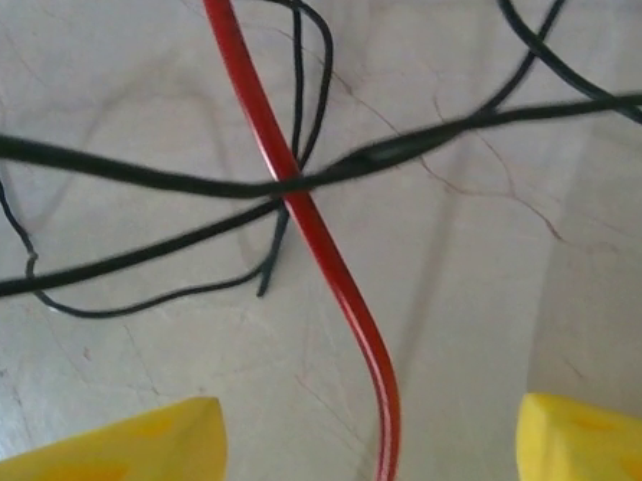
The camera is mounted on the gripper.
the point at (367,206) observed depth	11.3 centimeters.
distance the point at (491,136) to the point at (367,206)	2.8 centimeters.
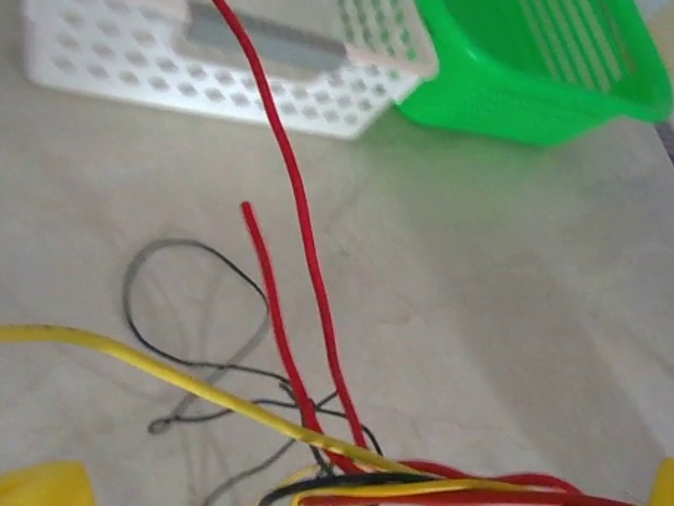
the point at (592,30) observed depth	51.0 centimeters.
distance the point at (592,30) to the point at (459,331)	32.6 centimeters.
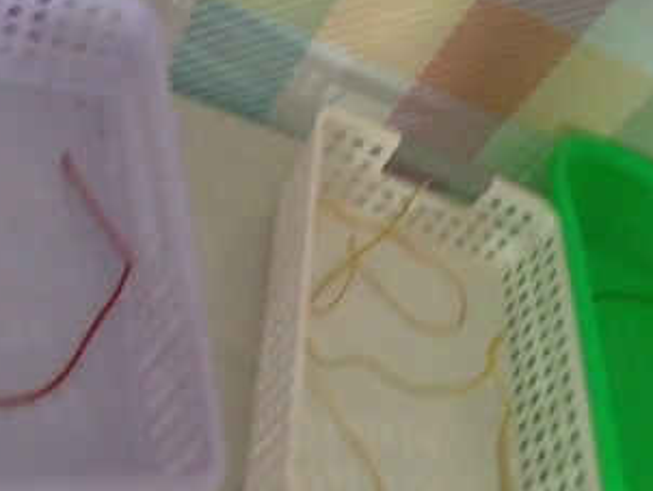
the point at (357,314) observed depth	59.8 centimeters.
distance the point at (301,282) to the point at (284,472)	11.6 centimeters.
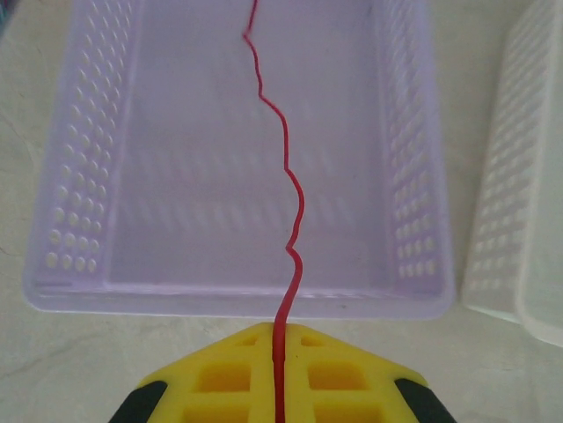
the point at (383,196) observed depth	29.3 centimeters.
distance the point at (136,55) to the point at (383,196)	26.1 centimeters.
